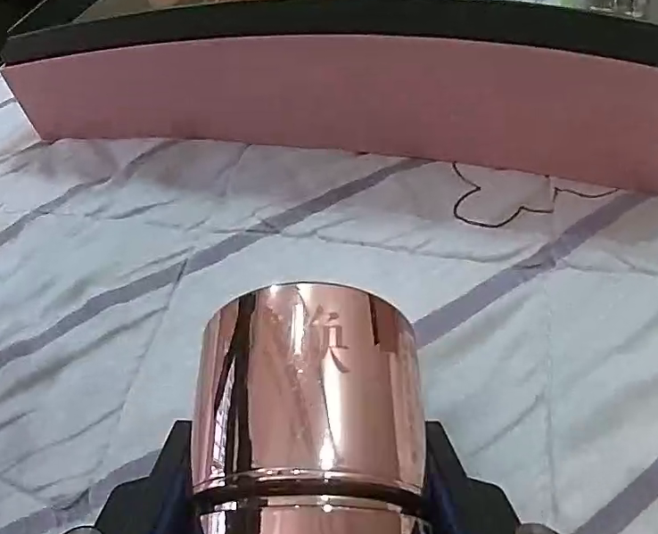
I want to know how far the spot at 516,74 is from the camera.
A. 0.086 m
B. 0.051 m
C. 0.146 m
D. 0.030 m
C.
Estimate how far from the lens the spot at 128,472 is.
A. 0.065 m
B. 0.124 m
B.
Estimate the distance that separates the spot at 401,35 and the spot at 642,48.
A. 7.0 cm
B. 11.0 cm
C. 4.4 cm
A.
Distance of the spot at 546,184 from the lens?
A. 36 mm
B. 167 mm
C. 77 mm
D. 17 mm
B.
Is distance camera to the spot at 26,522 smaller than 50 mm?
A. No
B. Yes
A.
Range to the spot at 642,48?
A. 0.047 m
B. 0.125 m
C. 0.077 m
B.
